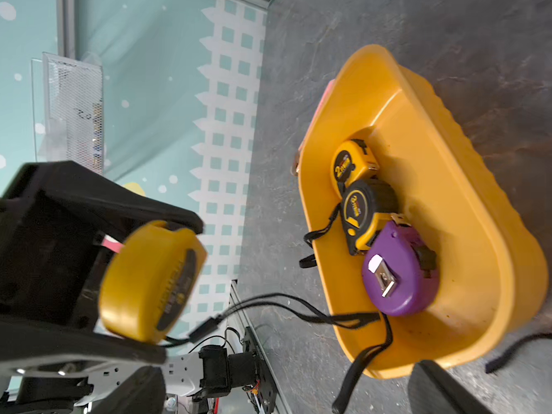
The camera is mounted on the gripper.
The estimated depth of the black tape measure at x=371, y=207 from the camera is 11 in.
